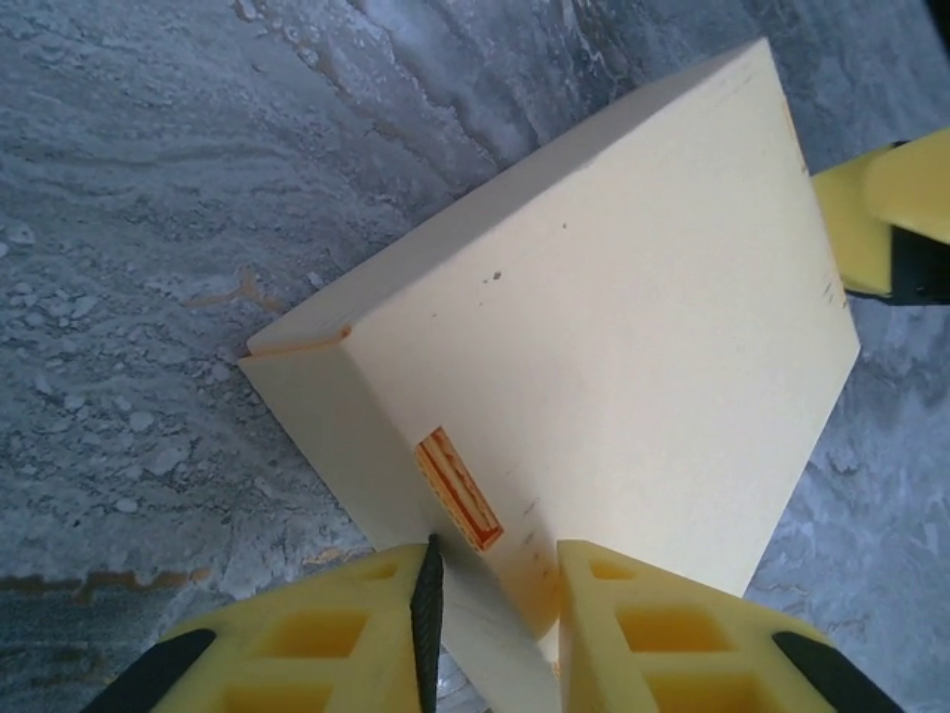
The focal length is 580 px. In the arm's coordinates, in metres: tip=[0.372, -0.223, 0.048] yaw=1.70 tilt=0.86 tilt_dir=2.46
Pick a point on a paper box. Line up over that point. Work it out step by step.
Paper box: pixel (594, 297)
Going straight down, the gripper lands at: (490, 576)
Gap right in the picture ≈ 0.019 m
Gap up in the picture ≈ 0.047 m
Picture right, in the arm's axes = (cos(yaw), sin(yaw)) = (cos(1.70), sin(1.70)) = (-0.129, 0.992)
Picture up, in the arm's axes = (-sin(yaw), cos(yaw)) = (-0.992, -0.129)
Move = gap right × picture right + gap up × picture up = 0.019 × (-0.129, 0.992) + 0.047 × (-0.992, -0.129) = (-0.049, 0.013) m
Target = tip + move = (0.372, -0.223) + (-0.049, 0.013) = (0.323, -0.210) m
Length of the move = √((-0.049)² + 0.013²) = 0.051 m
Lined up to begin with (within 0.02 m)? 0.051 ≥ 0.02, so no
